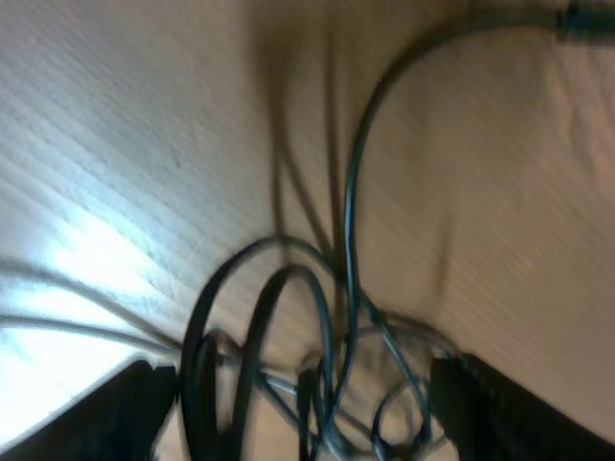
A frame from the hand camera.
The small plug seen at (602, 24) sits twenty centimetres from the gripper's fingertips.
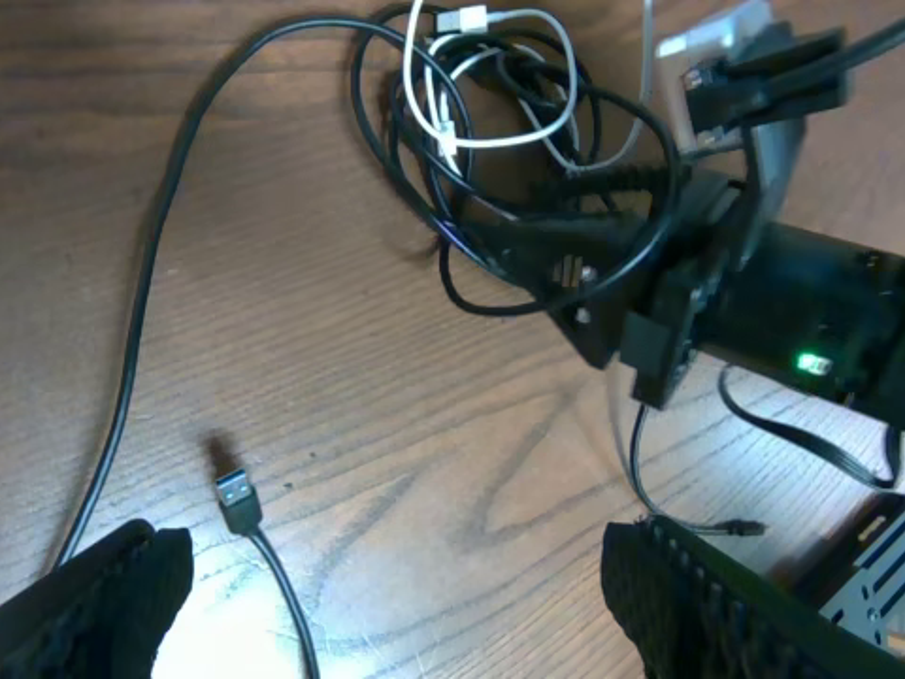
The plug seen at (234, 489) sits eighteen centimetres from the gripper's fingertips.
